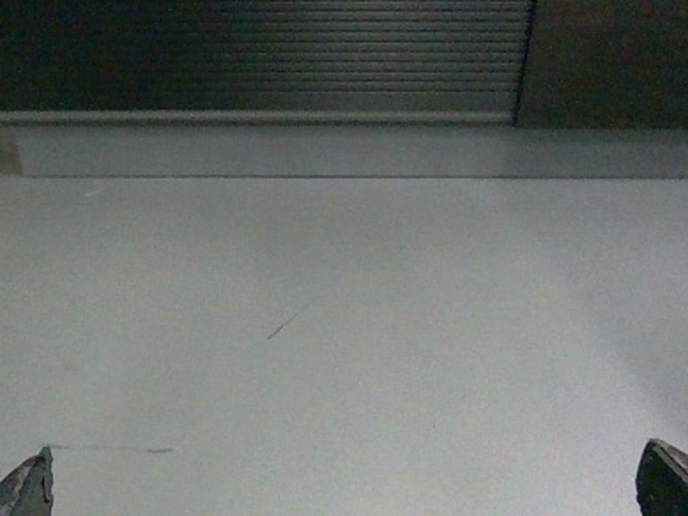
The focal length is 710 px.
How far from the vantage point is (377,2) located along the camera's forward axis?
66.15 inches

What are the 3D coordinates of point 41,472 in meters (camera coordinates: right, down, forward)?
(-0.041, 0.029, 0.091)

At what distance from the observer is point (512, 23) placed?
66.82 inches

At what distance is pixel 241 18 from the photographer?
66.40 inches

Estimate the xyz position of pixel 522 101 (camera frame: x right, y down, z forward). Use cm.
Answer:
(41.9, -36.8, 176.6)

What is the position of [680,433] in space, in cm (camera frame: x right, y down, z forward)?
(45.0, 23.9, 98.7)

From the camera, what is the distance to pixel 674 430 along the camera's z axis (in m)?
0.994

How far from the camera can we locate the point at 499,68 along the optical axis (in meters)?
1.742

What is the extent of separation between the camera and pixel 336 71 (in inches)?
68.74

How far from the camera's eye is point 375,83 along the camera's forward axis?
176.0 centimetres

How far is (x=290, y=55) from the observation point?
5.668 ft

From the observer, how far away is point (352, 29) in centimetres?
170.6
